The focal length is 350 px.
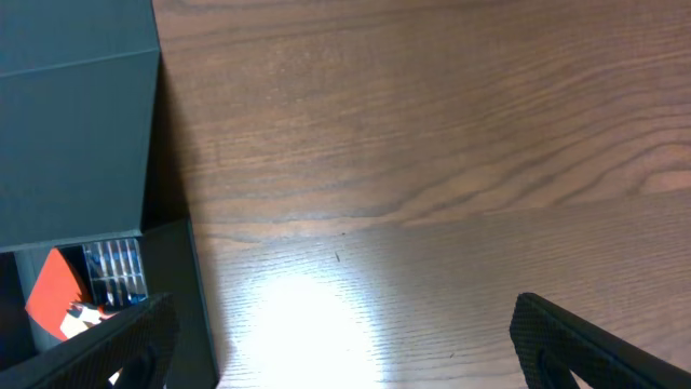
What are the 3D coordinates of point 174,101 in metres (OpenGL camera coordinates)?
(-0.165, 0.091, -0.343)

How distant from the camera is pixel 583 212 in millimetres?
329

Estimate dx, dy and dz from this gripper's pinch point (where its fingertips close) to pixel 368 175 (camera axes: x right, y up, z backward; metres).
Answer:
(0.026, 0.052, -0.244)

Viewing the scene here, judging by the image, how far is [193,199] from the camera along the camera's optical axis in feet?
1.16

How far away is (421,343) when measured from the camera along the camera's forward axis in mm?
353

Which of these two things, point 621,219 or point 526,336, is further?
point 621,219

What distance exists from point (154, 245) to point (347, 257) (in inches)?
6.81

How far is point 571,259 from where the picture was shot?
0.34m

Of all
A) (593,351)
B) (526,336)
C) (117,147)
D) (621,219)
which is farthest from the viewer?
(621,219)

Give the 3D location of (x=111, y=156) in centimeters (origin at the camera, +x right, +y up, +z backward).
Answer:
(-20.1, 3.2, -30.3)

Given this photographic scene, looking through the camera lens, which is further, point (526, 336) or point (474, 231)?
point (474, 231)

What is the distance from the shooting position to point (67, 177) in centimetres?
30.1

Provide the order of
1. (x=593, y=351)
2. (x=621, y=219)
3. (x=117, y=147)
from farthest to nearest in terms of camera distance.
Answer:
(x=621, y=219)
(x=117, y=147)
(x=593, y=351)

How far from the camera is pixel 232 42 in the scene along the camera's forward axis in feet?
1.09

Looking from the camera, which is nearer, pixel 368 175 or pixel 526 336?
pixel 526 336

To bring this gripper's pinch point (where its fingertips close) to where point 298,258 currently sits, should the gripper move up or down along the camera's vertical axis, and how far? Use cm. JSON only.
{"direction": "down", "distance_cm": 3.1}

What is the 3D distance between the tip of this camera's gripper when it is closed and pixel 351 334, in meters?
0.28

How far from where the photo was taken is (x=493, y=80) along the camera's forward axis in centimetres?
32.3

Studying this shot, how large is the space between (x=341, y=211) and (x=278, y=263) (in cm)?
8.4

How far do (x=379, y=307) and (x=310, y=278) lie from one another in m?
0.07

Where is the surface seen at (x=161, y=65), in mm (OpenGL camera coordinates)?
(-177, 125, -340)

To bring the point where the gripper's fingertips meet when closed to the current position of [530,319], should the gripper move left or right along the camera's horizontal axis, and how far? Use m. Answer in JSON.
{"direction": "right", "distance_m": 0.047}

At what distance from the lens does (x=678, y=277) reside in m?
0.33

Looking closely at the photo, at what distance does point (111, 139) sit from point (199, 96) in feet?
0.28

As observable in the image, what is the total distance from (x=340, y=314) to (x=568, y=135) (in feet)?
0.91

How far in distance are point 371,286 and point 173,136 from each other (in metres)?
0.25

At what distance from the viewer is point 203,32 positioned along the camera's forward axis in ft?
1.09
